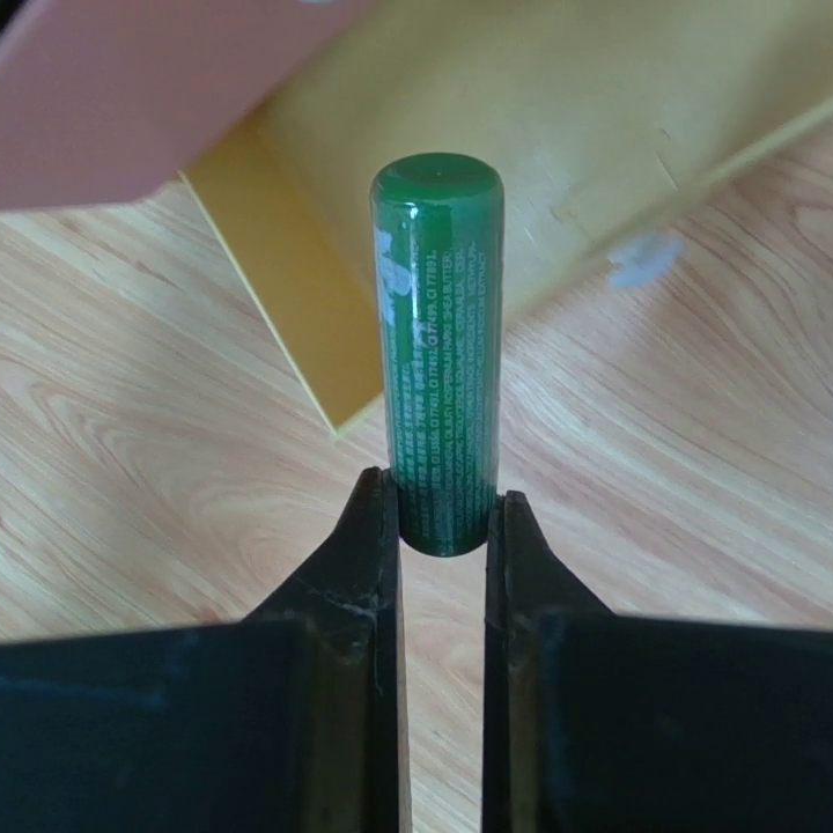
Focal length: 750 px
wondering how long the green tube is
(in mm) Answer in a sentence.
Physically, the green tube is about 66 millimeters in length.
